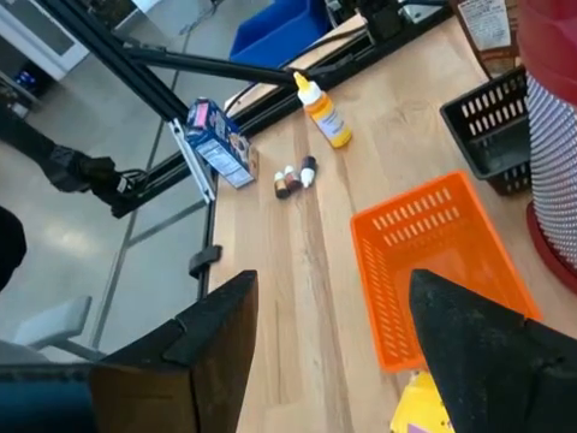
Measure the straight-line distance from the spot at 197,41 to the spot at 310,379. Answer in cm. 404.8 centimetres.
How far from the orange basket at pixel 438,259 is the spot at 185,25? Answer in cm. 442.9 centimetres.
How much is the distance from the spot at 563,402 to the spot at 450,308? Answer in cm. 3.1 centimetres.
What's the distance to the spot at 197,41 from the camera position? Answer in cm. 384.0 centimetres.
